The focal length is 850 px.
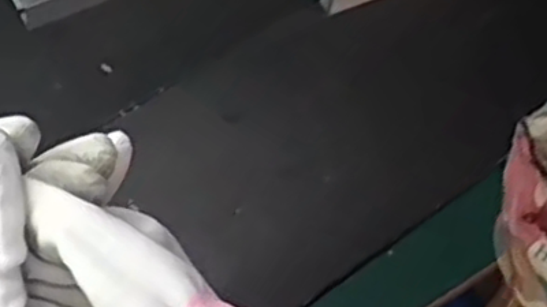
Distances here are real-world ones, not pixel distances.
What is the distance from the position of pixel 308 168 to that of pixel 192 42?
106 millimetres

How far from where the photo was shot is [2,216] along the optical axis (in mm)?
244

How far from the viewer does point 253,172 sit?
500 mm

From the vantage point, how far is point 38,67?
514 mm

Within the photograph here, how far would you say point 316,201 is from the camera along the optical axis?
501mm

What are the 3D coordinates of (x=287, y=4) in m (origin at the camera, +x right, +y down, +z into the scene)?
(0.009, -0.096, 0.550)

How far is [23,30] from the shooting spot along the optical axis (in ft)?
1.729

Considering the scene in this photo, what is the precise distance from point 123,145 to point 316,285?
0.207 m

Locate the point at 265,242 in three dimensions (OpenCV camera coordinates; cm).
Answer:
(-0.5, 5.0, 48.4)

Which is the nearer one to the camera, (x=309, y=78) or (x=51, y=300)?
(x=51, y=300)

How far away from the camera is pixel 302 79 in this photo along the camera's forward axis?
20.90 inches

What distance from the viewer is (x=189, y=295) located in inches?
10.51

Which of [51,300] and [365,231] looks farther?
[365,231]

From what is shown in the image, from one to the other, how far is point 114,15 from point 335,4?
14.3 cm

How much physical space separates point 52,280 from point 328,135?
0.910 ft

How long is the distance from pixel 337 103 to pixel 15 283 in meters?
0.315

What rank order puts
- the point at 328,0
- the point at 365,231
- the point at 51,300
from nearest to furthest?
the point at 51,300, the point at 365,231, the point at 328,0

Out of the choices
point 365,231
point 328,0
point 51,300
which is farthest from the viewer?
point 328,0

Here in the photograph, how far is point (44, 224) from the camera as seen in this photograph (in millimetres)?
255

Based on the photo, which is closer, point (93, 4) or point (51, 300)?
point (51, 300)

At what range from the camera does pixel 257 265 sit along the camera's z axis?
476mm

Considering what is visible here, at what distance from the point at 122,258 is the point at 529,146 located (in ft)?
0.430

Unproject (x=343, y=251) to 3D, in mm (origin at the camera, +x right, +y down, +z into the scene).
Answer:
(39, 56, 491)
